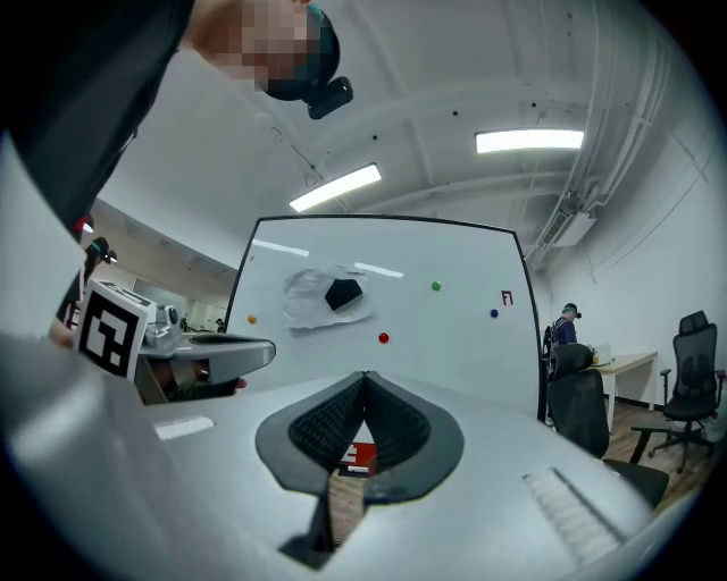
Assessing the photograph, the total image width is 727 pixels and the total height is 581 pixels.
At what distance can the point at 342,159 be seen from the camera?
7.288 feet

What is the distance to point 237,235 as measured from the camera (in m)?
3.338

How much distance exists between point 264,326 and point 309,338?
0.576ft

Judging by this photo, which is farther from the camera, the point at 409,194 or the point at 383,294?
the point at 409,194

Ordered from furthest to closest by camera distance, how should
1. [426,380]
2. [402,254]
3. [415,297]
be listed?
[402,254] > [415,297] > [426,380]

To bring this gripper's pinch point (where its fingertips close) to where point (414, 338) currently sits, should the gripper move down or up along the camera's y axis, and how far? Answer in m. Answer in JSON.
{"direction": "down", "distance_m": 0.104}

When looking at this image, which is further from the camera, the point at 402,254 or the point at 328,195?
the point at 328,195

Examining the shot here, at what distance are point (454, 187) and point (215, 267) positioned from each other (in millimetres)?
5479

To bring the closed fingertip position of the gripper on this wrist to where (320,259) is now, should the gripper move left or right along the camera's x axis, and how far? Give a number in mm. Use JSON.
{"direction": "left", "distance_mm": 156}

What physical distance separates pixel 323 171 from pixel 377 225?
2.237 metres

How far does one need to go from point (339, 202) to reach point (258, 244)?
94.52 inches

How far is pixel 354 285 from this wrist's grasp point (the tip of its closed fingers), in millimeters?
428

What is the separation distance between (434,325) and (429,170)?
268.7cm

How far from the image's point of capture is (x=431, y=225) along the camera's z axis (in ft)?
2.129

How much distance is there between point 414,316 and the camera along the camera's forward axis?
1.730 feet

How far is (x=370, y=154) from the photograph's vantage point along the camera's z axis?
2.140m

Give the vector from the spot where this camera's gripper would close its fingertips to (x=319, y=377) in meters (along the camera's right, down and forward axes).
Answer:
(-0.130, 0.217, 0.364)

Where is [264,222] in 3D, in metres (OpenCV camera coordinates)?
(-0.467, -0.299, 0.695)

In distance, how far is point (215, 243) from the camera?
2937 mm

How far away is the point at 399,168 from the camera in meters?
2.298

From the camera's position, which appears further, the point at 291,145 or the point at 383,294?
the point at 291,145

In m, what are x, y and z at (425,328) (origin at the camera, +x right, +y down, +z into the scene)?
(0.189, 0.129, 0.512)

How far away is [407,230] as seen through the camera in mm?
641

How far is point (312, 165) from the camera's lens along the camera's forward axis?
1982mm

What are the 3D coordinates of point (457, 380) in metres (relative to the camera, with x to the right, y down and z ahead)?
(0.281, 0.286, 0.449)

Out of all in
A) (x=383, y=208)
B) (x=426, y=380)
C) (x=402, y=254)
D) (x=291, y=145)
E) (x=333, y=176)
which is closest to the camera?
(x=426, y=380)

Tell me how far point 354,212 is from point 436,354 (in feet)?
9.990
